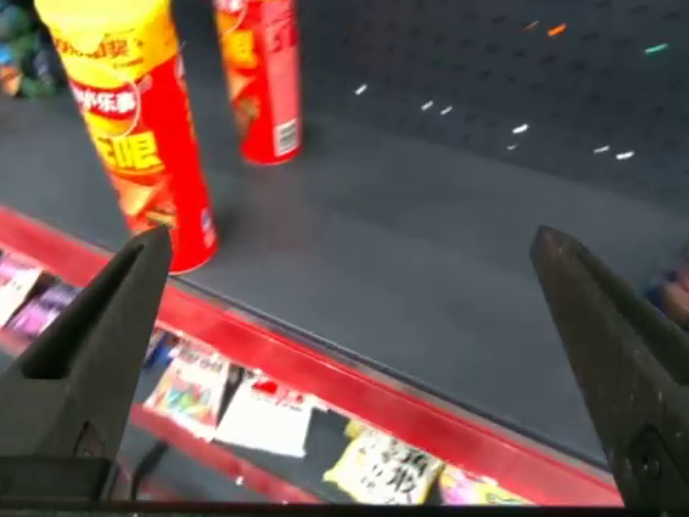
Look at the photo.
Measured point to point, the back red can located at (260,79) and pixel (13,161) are 29.4 cm apart.
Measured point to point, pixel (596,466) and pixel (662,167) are 30.5 cm apart.
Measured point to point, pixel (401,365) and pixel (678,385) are 26.1 cm apart.
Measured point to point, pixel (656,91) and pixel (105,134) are 44.9 cm apart.
